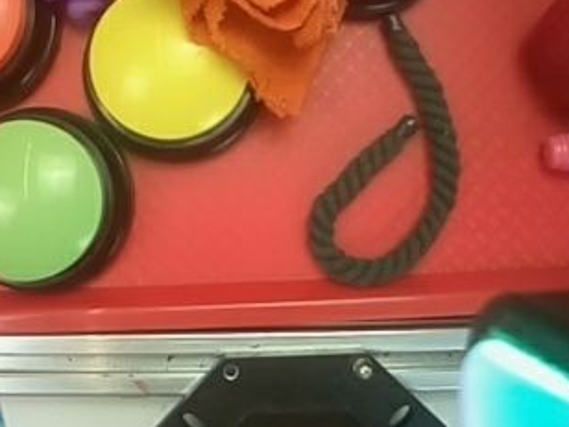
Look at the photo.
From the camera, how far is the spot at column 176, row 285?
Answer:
28.8 centimetres
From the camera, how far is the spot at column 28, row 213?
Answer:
25.1 centimetres
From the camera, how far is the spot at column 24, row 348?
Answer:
28.1 centimetres
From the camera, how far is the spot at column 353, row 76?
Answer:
29.6 centimetres
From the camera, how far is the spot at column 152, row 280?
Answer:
28.7 centimetres
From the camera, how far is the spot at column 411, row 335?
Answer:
29.6 centimetres
